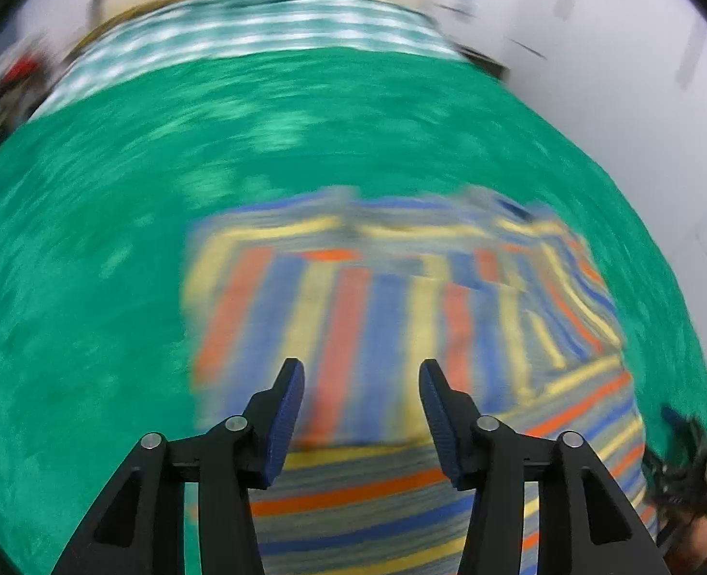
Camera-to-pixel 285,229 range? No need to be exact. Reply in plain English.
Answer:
Estimated at 25cm.
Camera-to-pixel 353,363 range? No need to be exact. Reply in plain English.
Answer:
Estimated at 20cm.
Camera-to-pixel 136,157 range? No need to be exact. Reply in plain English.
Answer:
Estimated at 31cm.
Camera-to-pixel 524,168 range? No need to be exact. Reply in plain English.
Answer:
Estimated at 39cm.
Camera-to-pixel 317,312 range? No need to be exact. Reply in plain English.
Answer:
Estimated at 22cm.
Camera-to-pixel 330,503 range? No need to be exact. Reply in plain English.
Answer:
Estimated at 15cm.
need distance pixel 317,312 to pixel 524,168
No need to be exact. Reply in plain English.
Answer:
Approximately 40cm.
